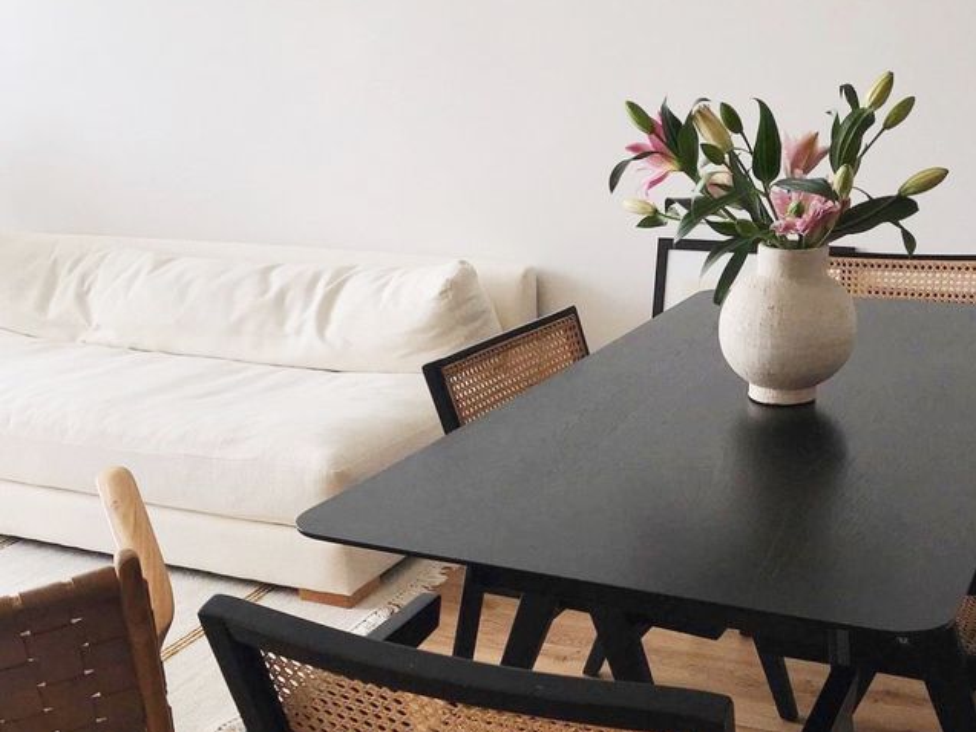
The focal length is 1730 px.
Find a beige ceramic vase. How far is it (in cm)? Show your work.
Pixel: (786, 325)
Edge pixels: (776, 405), (797, 250)
Span in the image = √((797 - 776)² + (405 - 250)²) = 156 px
Real span ≈ 19.8 cm
Depth = focal length × real span / span in the image = 1730 × 19.8 / 156 = 219.6 cm
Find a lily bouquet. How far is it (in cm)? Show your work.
Pixel: (771, 176)
Edge pixels: (612, 179), (946, 173)
Span in the image = √((946 - 612)² + (179 - 173)²) = 334 px
Real span ≈ 41.1 cm
Depth = focal length × real span / span in the image = 1730 × 41.1 / 334 = 212.9 cm
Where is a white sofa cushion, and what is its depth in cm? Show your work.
Pixel: (287, 313)
Edge pixels: (89, 303), (498, 322)
Span in the image = √((498 - 89)² + (322 - 303)²) = 409 px
Real span ≈ 95.4 cm
Depth = focal length × real span / span in the image = 1730 × 95.4 / 409 = 403.5 cm
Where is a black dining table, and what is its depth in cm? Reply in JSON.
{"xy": [751, 503], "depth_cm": 197.1}
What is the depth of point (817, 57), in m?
3.467
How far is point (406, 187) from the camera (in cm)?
410.4
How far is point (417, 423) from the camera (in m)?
3.549
